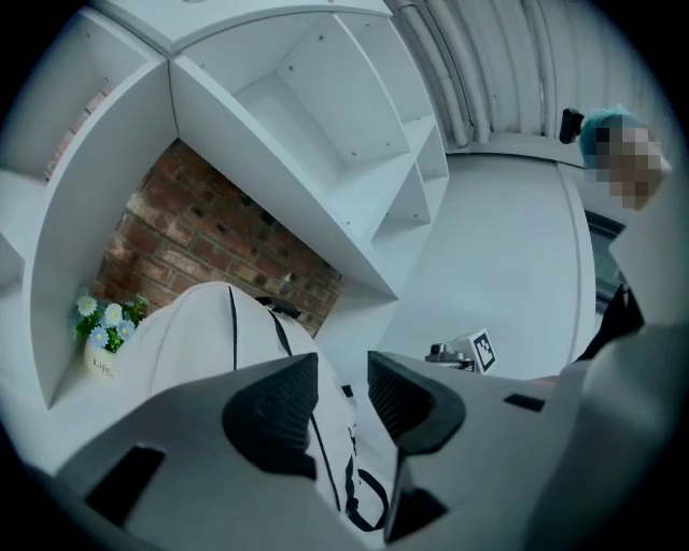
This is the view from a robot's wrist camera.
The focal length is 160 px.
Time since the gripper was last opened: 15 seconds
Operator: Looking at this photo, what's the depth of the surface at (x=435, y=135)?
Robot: About 0.47 m.
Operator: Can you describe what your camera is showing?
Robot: My gripper is in front of a white bag with black trim, near white shelves with a brick-patterned back and a small pot of flowers, while a person is off to the right.
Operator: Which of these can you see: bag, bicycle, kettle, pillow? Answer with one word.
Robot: Bag
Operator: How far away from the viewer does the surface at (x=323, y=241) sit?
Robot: About 0.38 m from the camera.
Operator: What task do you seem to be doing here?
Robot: I seem to be handling a white bag at a shelf.
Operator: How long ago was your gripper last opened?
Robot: 15 seconds ago
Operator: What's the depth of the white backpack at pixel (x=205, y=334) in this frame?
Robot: It's about 0.12 m away.
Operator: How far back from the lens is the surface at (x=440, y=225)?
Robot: Its depth is about 0.90 m.
